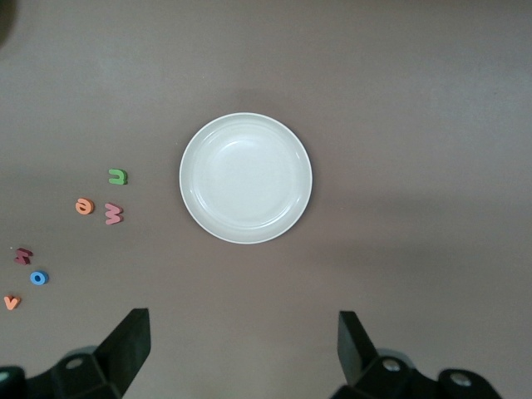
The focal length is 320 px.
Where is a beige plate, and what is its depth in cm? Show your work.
Location: (247, 178)
Edge pixels: (179, 178), (312, 178)
Apparent span = 312 - 179 = 133 px
True span ≈ 20.0 cm
Depth = focal length × true span / apparent span = 320 × 20.0 / 133 = 48.1 cm
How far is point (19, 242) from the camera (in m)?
0.541
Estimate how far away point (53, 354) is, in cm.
59.1
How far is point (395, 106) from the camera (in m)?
0.475
